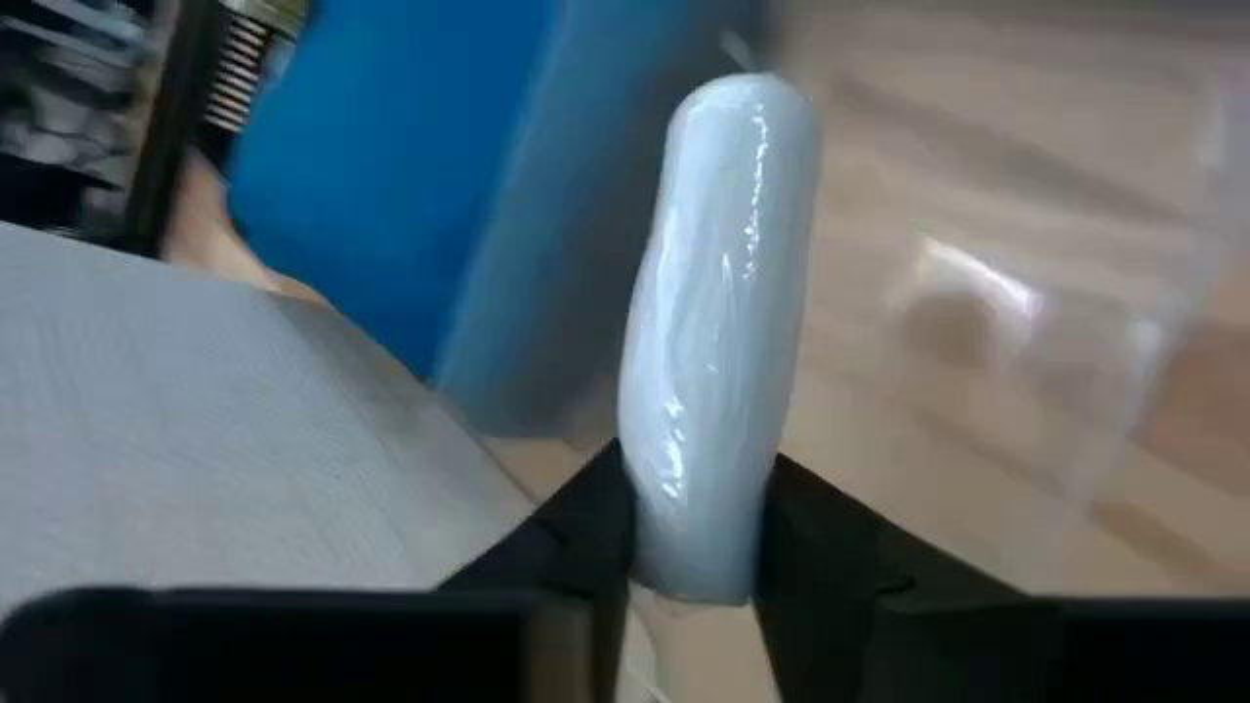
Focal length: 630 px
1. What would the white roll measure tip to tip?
7.0 cm.
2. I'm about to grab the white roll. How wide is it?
2.3 cm.
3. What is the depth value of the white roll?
8.3 cm.
